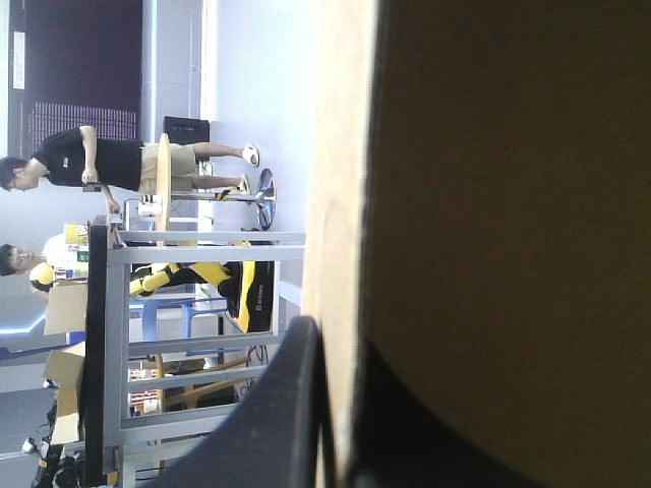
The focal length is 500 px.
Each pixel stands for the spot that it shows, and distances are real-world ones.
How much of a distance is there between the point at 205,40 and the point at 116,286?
4075mm

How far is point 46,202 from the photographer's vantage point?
435.1 cm

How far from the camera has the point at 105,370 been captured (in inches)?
52.10

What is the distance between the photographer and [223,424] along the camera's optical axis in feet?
0.244

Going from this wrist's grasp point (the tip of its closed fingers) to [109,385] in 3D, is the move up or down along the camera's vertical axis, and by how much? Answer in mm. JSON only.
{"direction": "down", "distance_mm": 411}

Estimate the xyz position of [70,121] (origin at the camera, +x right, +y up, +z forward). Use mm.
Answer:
(-2241, 874, 4541)

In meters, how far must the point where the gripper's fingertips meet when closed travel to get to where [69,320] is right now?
1.403

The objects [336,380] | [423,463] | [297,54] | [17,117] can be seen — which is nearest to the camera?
[423,463]

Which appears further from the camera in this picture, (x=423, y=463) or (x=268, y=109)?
(x=268, y=109)

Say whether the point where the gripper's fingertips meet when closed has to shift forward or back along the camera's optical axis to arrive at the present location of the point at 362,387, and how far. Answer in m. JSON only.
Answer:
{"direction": "back", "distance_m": 0.037}

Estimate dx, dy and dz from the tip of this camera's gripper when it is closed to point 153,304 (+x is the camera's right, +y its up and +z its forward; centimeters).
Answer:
(-138.8, -67.5, 404.3)

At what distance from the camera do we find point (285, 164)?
3390 mm

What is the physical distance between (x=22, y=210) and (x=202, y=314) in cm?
175.2

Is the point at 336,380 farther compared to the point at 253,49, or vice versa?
the point at 253,49

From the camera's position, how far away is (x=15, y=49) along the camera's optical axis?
4.306m

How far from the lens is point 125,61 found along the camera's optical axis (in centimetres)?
464.9

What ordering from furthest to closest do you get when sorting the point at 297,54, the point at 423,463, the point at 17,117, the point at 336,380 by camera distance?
the point at 17,117
the point at 297,54
the point at 336,380
the point at 423,463

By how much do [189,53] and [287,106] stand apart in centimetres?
203.4

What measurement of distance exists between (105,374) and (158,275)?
2.102 metres

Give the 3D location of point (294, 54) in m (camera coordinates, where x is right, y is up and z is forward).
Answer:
(-0.173, 1.061, 3.244)

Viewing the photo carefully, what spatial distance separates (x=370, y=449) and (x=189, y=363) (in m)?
3.736

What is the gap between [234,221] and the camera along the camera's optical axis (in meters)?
4.402

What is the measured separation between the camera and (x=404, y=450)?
0.066 metres

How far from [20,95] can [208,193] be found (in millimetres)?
1850

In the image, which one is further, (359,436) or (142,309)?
(142,309)

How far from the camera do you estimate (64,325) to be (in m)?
1.332

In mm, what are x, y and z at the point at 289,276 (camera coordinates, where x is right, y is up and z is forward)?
(-220, -393, 3449)
